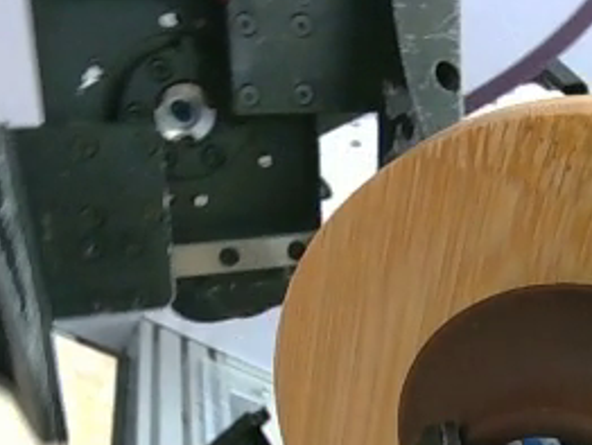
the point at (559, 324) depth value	4.8 inches
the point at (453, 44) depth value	9.4 inches
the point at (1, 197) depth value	7.6 inches
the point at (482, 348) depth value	5.1 inches
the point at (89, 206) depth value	9.5 inches
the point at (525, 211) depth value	4.8 inches
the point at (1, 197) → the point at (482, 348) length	4.3 inches
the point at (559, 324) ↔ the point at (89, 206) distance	5.9 inches
